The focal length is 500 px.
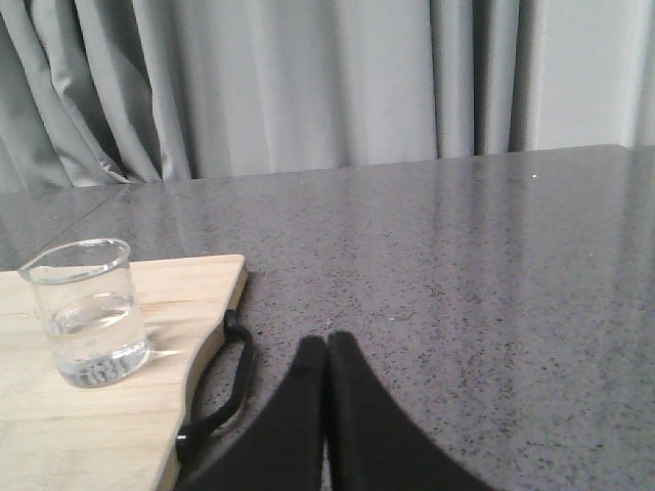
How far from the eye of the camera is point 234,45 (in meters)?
0.66

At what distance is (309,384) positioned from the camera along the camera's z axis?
89 mm

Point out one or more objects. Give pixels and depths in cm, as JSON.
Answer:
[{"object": "dark strap handle", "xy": [245, 370], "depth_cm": 26.5}]

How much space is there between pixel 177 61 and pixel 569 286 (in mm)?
555

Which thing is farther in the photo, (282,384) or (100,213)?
(100,213)

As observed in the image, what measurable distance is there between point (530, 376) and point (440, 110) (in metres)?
0.48

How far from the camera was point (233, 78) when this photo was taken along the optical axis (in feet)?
2.22

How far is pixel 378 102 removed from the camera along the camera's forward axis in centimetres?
66.8

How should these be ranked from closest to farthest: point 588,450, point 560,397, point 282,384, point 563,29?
point 282,384
point 588,450
point 560,397
point 563,29

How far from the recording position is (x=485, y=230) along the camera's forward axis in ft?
1.44

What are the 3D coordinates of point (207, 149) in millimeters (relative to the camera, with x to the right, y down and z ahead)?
(-176, -120, 711)

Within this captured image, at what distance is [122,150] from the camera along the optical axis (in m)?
0.69

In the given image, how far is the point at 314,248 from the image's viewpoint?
1.431 ft

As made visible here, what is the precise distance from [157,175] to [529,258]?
0.52 meters

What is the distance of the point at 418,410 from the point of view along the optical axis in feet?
0.79

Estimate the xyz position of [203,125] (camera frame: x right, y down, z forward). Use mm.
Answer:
(-179, -152, 701)

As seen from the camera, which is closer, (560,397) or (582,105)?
(560,397)

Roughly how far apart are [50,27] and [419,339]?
0.59m
